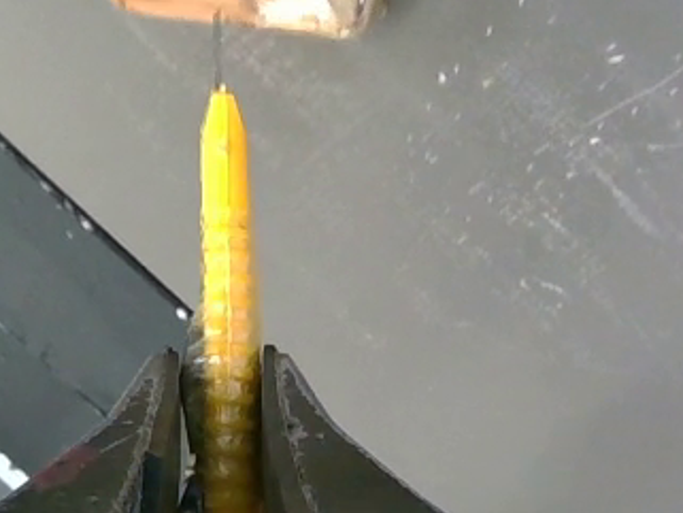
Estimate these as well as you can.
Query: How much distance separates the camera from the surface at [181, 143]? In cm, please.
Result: Maybe 31.7 cm.
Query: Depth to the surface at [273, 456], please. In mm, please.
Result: It's 96 mm away.
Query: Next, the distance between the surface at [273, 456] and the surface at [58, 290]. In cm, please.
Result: About 26.6 cm apart.
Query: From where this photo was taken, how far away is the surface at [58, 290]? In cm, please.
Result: Close to 33.8 cm.
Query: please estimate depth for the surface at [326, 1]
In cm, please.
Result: Close to 22.1 cm.
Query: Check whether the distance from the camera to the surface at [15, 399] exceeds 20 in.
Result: no
